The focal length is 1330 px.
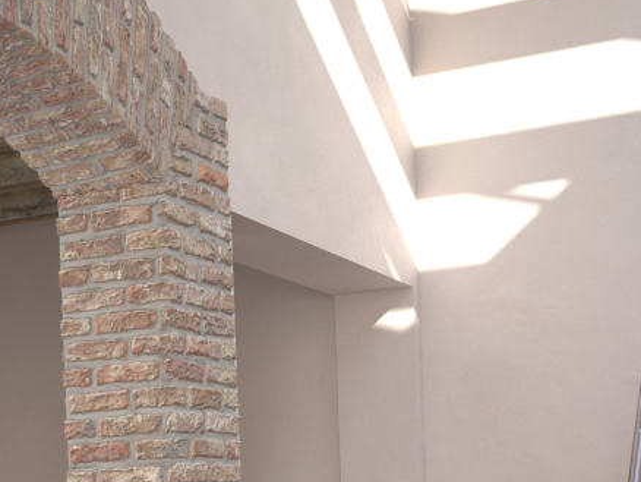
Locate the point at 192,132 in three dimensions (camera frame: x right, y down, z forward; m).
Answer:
(-0.40, -0.32, 4.29)

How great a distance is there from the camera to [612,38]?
6.03 metres

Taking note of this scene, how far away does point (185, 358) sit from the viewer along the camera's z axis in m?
4.05

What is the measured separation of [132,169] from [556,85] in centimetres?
260

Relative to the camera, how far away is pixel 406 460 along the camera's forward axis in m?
5.97

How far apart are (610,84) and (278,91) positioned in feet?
5.69

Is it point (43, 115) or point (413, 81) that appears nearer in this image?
point (43, 115)

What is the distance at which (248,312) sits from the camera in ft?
21.4

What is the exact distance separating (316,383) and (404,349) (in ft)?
1.63

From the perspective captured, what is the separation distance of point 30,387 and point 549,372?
276cm

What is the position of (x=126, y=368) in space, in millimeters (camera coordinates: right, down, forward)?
(-587, 380, 4026)

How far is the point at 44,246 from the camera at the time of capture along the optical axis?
705cm

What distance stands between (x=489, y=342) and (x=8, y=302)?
8.70 ft

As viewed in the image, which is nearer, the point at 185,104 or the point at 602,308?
the point at 185,104

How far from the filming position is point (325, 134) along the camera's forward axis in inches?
210

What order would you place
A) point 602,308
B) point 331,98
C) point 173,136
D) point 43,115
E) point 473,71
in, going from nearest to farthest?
point 43,115, point 173,136, point 331,98, point 602,308, point 473,71

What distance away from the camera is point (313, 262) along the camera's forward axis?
5.44 meters

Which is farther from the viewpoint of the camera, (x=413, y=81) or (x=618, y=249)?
(x=413, y=81)

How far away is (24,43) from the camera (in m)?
3.58

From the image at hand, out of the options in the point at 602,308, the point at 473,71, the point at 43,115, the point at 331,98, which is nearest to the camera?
the point at 43,115

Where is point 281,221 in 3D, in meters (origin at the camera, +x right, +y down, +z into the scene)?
(-0.14, -0.06, 4.85)

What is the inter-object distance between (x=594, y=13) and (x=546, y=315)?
1283mm

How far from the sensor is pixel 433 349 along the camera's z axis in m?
6.10
